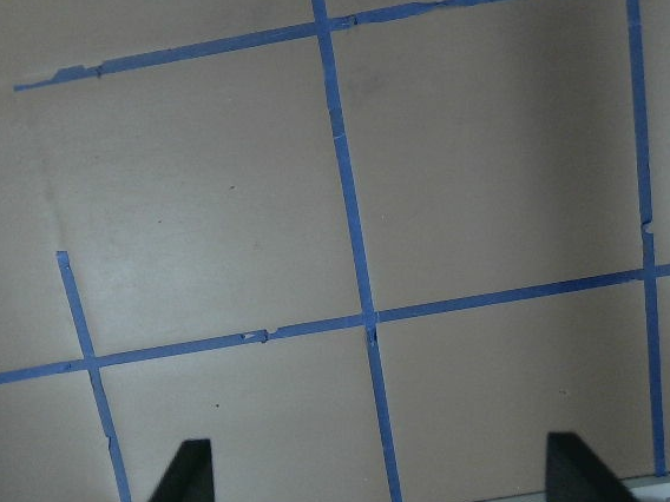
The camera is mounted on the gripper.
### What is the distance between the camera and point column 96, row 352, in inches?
18.8 in.

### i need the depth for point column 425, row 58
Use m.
0.427 m.

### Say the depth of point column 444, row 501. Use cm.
50.4 cm.

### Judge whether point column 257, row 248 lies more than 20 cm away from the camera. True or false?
True.

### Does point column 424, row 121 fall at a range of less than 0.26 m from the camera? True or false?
False.

